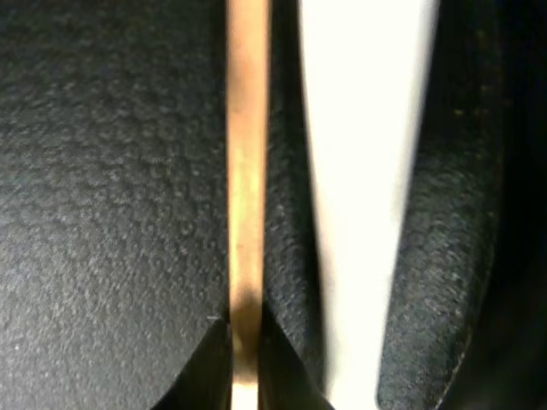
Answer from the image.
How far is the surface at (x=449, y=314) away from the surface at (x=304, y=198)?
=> 47 millimeters.
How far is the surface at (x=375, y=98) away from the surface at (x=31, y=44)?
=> 69 millimeters.
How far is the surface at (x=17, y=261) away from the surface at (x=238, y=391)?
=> 64 millimeters.
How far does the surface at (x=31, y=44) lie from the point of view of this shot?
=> 70 millimeters.
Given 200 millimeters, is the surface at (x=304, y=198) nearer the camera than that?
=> Yes.
